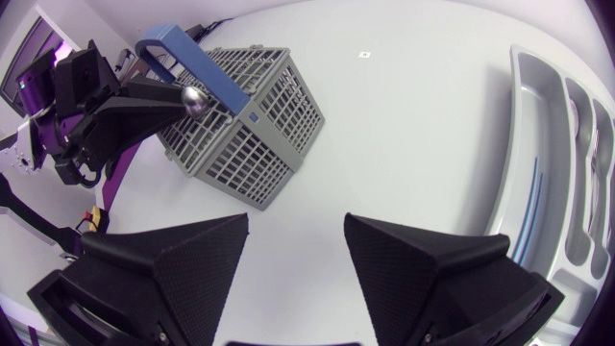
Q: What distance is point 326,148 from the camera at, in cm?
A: It's roughly 26.4 centimetres from the lens.
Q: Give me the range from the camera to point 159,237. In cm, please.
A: Around 5.3 centimetres.
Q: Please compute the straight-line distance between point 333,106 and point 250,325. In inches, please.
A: Just about 11.8 inches.
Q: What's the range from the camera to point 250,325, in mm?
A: I'd estimate 197 millimetres.
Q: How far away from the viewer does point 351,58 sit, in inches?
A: About 12.7 inches from the camera.
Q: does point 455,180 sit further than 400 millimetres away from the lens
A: No.
